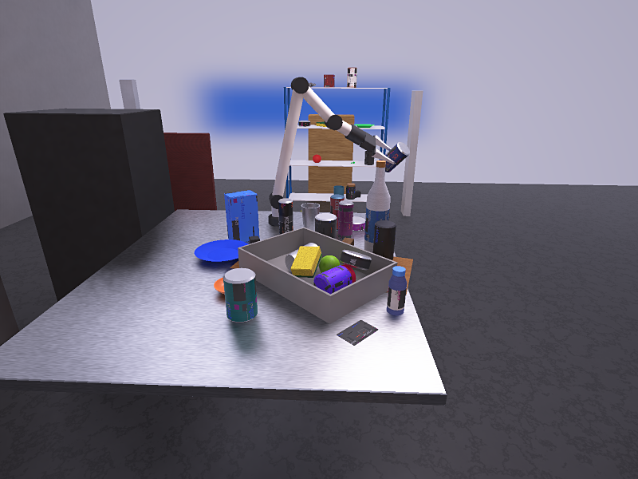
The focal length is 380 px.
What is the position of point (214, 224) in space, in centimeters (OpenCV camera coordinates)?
(-42.1, -5.9, 151.2)

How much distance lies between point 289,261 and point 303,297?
0.611ft

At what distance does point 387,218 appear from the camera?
1.22 m

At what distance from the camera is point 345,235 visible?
136.7 cm

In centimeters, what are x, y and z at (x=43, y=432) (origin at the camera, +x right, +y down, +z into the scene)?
(-110.2, 77.0, 150.5)

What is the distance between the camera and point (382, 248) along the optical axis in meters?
1.17

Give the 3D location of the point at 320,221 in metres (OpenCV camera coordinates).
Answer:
(0.007, -0.059, 1.244)

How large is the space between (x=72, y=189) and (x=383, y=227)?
4.504 ft

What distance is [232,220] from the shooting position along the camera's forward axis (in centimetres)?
129.2

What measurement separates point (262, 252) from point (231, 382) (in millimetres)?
517

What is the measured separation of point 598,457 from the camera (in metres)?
1.42

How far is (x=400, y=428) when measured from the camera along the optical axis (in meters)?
1.54

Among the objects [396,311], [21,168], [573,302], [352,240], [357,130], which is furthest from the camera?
[573,302]

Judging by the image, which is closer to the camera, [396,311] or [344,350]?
[344,350]

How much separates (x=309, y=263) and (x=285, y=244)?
0.802 ft

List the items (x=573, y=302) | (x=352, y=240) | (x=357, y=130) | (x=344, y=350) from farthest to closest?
(x=573, y=302) → (x=357, y=130) → (x=352, y=240) → (x=344, y=350)

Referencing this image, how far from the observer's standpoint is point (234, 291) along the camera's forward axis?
0.85 meters

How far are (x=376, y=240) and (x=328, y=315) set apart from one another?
1.247 feet

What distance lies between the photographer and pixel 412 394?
685 millimetres

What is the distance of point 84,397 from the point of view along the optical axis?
1.67 metres

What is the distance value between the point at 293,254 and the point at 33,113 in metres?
1.29

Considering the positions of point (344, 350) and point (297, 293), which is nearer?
point (344, 350)
